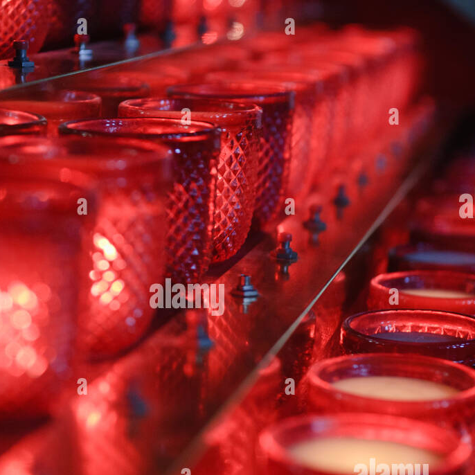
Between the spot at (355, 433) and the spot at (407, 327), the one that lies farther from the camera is the spot at (407, 327).
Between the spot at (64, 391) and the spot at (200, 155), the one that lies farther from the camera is the spot at (200, 155).
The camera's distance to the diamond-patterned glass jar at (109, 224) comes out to 48.0 cm.
